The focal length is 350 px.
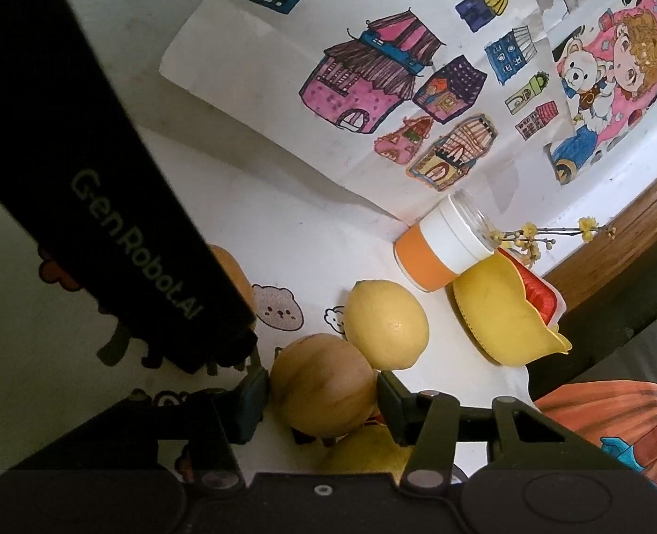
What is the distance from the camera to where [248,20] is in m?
0.19

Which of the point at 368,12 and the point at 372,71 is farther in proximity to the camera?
the point at 372,71

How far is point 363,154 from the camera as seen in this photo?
0.29 m

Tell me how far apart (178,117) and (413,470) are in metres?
0.26

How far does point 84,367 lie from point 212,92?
7.44 inches

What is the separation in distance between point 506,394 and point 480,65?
0.39 m

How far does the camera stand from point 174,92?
21.2 centimetres

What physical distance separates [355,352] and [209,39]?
8.35 inches

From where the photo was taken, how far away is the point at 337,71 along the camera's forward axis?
0.23 meters

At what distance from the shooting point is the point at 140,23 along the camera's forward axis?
163 mm

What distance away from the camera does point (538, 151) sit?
370mm

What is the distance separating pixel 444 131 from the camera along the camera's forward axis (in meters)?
0.30

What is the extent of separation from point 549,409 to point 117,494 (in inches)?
33.33

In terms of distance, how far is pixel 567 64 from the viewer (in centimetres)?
26.8

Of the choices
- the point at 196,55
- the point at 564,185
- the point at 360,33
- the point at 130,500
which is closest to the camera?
the point at 130,500

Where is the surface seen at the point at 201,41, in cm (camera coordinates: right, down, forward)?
(-8.2, -15.0, 18.4)

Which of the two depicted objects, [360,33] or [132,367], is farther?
[360,33]

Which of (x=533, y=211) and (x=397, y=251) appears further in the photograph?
(x=533, y=211)

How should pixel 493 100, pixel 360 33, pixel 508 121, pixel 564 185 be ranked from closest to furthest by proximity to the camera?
pixel 360 33 < pixel 493 100 < pixel 508 121 < pixel 564 185

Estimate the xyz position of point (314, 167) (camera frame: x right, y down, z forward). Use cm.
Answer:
(-1.2, -8.5, 29.0)

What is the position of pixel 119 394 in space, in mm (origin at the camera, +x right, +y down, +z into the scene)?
(-82, 48, 112)

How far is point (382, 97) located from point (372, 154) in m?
0.06

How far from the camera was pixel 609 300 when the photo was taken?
0.57 metres
